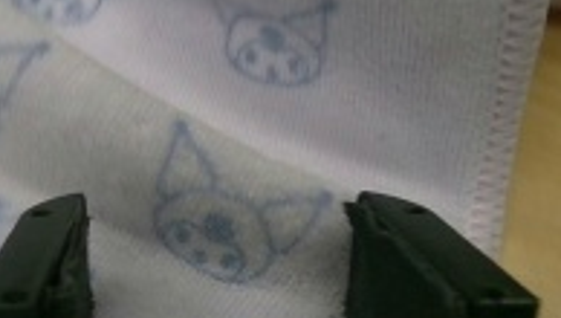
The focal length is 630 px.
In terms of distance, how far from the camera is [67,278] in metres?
0.077

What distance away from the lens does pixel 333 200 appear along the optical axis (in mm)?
108

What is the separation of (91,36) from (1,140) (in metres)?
0.037

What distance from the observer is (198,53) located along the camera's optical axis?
0.472 ft

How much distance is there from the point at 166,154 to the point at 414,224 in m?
0.044

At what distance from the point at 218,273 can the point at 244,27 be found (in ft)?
0.184

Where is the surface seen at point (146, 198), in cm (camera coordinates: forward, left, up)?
(11.5, 2.5, -0.7)

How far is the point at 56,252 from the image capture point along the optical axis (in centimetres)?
7.9

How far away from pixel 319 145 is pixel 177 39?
4.3 centimetres

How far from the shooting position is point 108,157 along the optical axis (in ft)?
0.380

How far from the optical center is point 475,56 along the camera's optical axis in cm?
11.9

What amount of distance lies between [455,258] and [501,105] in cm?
4.5

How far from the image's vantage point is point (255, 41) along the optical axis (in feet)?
0.454

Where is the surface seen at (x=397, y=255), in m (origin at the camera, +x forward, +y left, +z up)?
(0.086, -0.015, -0.013)

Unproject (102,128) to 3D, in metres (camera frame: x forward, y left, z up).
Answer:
(0.115, 0.034, 0.006)

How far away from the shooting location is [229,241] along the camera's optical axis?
0.112 m

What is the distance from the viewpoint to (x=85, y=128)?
0.117 m

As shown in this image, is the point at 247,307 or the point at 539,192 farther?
the point at 539,192

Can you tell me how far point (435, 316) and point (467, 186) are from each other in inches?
1.95
